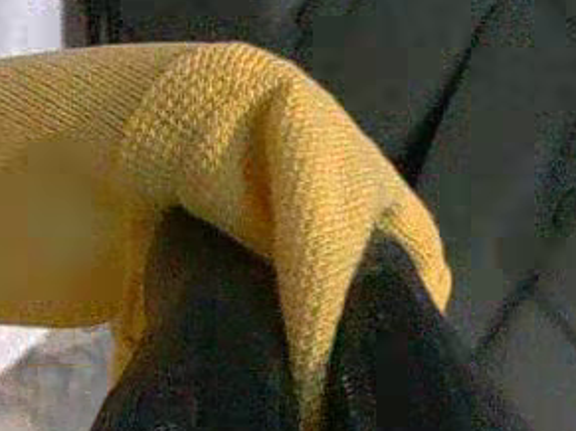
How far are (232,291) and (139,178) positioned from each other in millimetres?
20

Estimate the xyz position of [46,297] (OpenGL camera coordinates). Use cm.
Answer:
(-3.5, -1.2, -11.3)

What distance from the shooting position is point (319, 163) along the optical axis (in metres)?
0.069

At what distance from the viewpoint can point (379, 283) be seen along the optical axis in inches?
2.64

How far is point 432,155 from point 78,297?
2.779 feet

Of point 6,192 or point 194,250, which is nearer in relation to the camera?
point 194,250

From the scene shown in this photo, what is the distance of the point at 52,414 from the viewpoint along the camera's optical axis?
2.631 ft

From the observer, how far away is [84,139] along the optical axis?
0.288 feet

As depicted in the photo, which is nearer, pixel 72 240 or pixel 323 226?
pixel 323 226

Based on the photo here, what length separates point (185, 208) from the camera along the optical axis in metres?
0.078

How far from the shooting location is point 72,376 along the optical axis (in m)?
0.836

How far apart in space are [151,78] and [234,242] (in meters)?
0.021

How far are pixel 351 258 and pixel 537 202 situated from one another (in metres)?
0.792

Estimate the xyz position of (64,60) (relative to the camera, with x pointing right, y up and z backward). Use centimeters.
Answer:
(-2.7, 1.9, -9.3)

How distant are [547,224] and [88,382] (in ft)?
1.647

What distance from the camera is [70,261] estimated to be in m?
0.105

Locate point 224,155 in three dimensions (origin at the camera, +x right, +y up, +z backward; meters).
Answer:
(-0.006, 0.005, -0.071)

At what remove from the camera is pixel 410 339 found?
0.206 feet

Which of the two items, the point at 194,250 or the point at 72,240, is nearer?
the point at 194,250

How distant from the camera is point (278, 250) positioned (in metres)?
0.068

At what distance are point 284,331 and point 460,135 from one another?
33.51 inches
